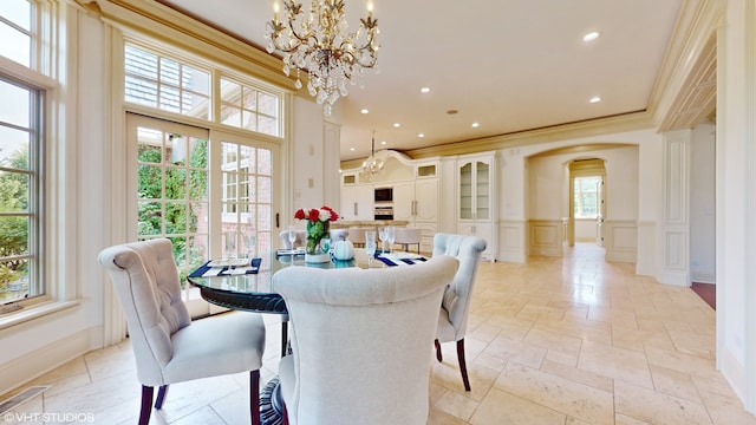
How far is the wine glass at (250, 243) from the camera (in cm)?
185.3
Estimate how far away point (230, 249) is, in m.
1.701
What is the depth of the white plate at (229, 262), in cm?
184.4
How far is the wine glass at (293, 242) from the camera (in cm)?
209.0
